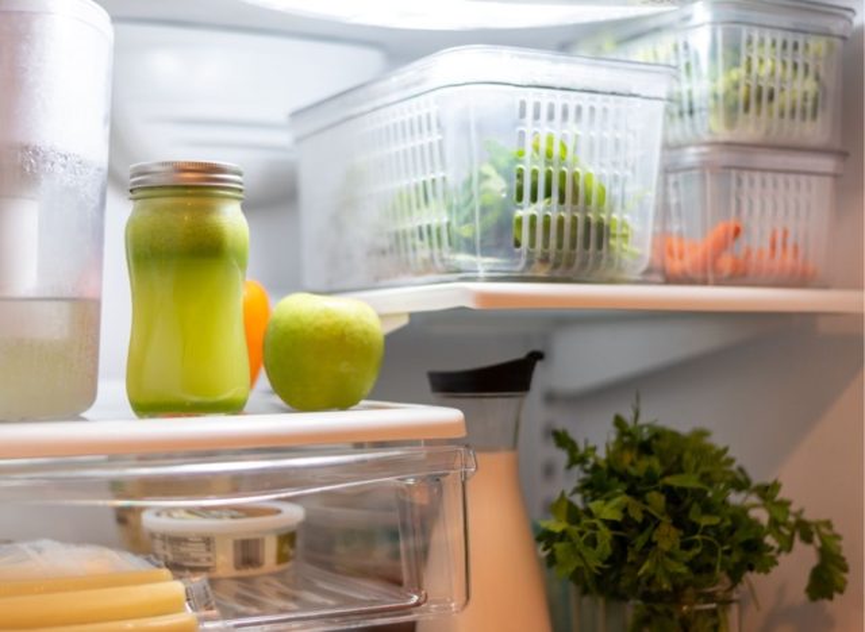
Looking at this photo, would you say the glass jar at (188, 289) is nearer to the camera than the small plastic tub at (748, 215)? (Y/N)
Y

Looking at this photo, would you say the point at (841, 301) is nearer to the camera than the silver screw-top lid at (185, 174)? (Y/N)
N

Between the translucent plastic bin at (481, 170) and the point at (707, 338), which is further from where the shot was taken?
the point at (707, 338)

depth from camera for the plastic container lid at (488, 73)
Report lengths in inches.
48.0 inches

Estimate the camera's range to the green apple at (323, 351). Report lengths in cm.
116.4 centimetres

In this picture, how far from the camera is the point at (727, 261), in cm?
131.1 centimetres

